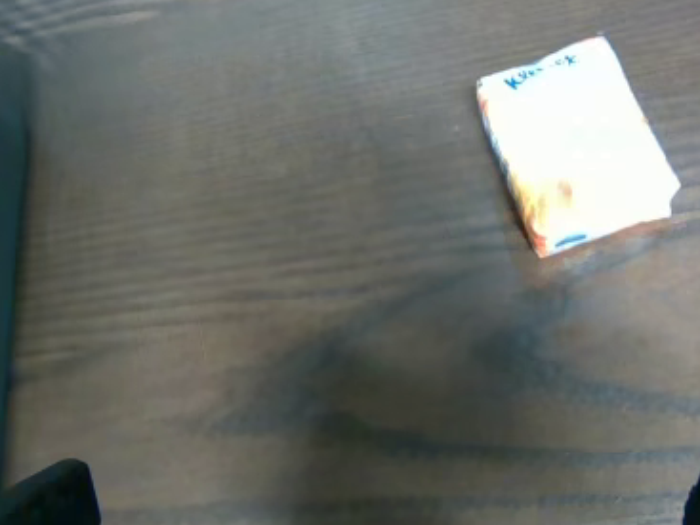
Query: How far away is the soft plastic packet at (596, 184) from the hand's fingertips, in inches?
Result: ~6.5 in
